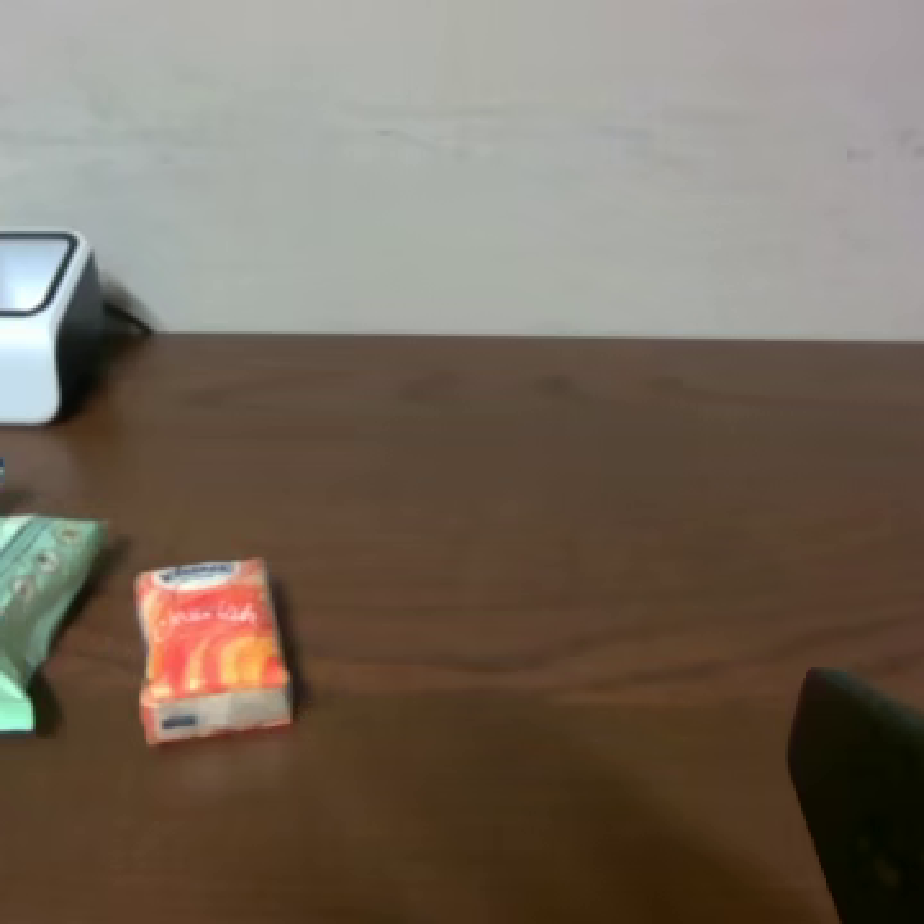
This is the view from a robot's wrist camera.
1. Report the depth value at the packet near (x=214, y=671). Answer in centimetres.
29.0
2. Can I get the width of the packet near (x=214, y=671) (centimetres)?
4.7
